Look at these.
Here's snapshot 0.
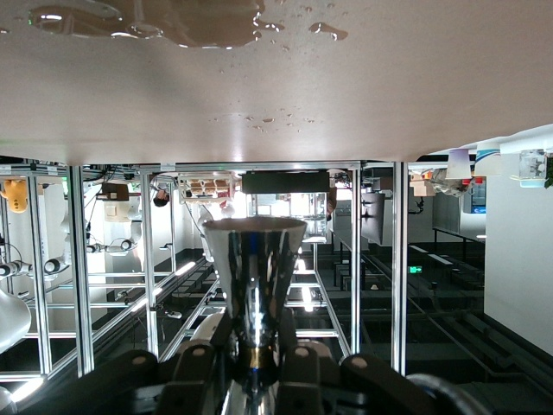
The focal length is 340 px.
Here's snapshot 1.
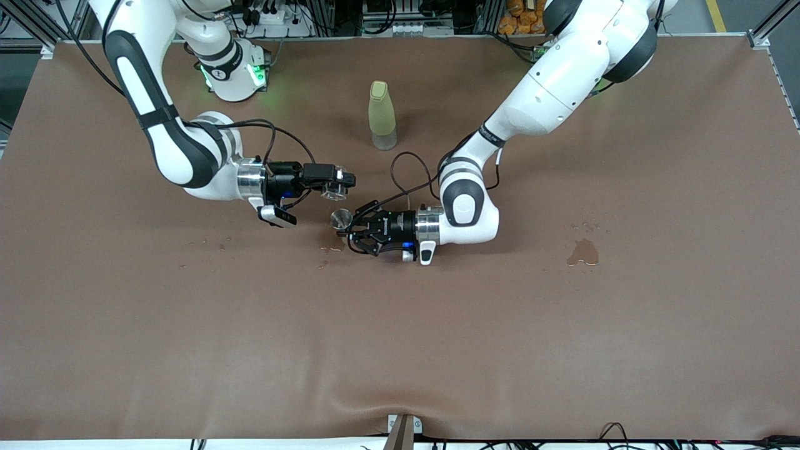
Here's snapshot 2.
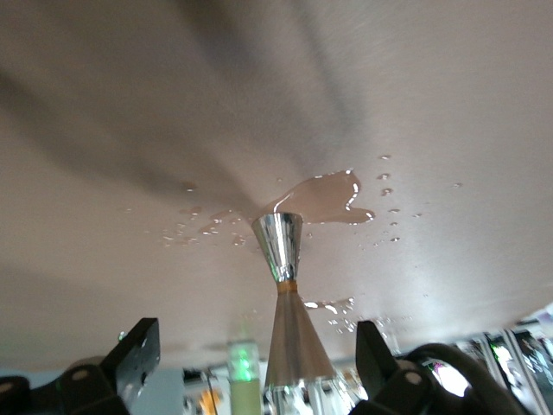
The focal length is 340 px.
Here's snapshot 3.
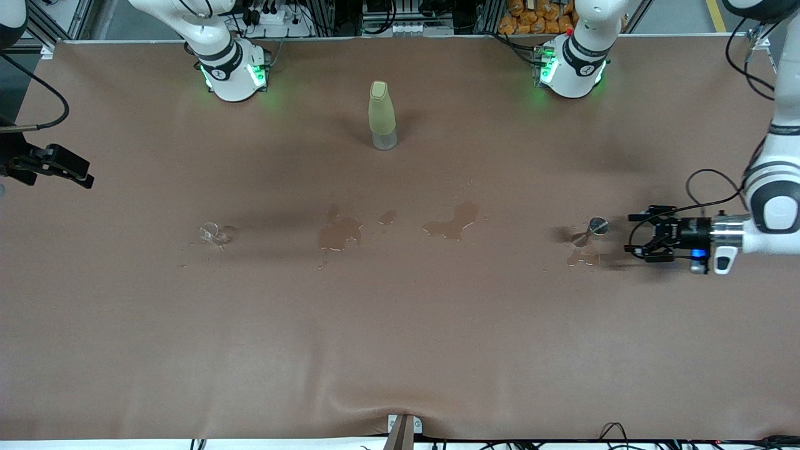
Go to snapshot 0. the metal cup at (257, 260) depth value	11.9 centimetres.
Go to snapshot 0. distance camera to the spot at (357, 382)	10.3 centimetres.
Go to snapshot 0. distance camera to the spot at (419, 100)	38.6 centimetres.
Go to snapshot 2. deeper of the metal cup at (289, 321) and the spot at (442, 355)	The metal cup at (289, 321).
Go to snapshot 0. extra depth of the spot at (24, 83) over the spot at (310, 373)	19.1 centimetres.
